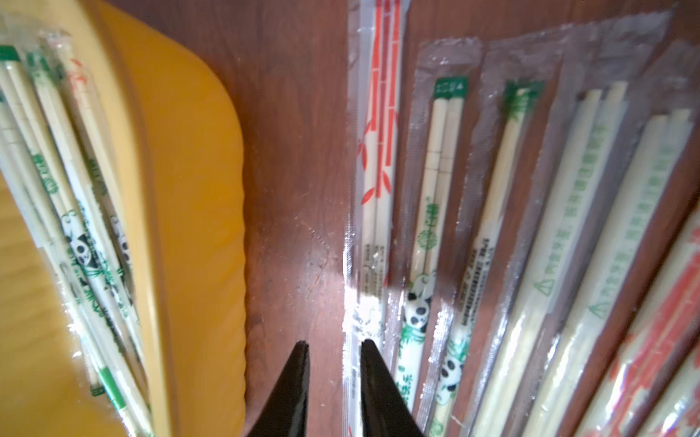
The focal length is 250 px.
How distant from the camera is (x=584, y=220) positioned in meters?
0.096

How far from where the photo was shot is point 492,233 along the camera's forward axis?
0.100m

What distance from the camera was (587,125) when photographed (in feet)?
0.293

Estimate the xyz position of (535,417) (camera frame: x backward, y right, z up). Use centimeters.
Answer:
(-11.7, 8.4, -8.4)

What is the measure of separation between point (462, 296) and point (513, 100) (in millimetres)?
73

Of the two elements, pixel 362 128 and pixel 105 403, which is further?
pixel 105 403

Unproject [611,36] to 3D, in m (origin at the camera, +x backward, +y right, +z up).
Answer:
(-0.082, 0.083, 0.054)

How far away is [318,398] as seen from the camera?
143 mm

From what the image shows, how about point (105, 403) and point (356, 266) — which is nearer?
point (356, 266)

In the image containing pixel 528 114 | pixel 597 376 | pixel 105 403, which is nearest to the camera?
pixel 528 114

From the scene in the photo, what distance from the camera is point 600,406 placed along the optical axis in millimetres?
110

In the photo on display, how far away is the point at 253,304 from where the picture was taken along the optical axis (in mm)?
135

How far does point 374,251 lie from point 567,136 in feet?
0.266

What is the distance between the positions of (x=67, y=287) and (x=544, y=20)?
0.239m

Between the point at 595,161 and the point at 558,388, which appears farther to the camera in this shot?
the point at 558,388

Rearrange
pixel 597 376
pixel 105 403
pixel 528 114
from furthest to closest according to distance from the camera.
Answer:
pixel 105 403
pixel 597 376
pixel 528 114

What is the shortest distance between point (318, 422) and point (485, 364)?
9.9cm

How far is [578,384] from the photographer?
11.2 centimetres

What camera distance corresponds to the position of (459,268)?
0.110 m

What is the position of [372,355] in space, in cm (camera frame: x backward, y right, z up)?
(-8.6, 0.7, -4.3)

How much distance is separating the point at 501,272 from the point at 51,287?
0.858 feet

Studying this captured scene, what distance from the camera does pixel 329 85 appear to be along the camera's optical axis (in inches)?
3.96
